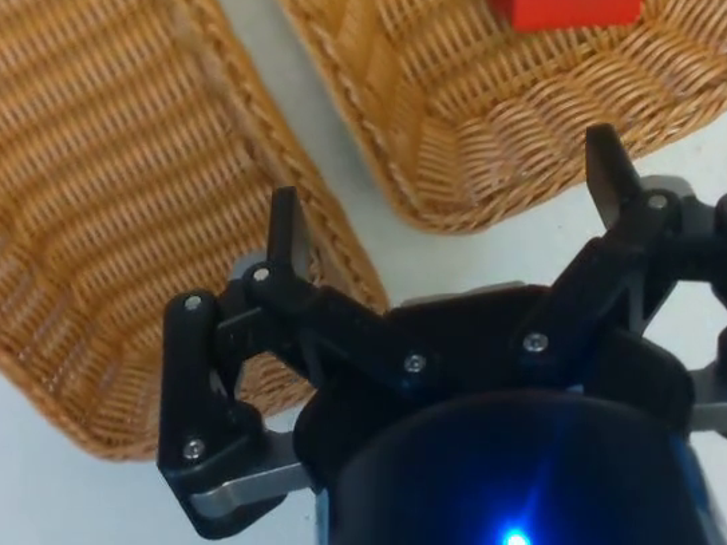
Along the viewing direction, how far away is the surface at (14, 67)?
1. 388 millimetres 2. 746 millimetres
1.

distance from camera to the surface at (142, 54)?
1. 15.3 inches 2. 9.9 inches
1.

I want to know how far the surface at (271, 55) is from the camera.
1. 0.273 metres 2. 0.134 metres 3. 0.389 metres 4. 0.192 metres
3.

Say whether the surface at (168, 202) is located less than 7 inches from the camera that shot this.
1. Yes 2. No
2.

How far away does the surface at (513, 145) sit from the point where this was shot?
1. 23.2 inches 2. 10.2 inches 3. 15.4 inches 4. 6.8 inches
3.

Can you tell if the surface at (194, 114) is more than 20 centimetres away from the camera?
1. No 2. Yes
2.

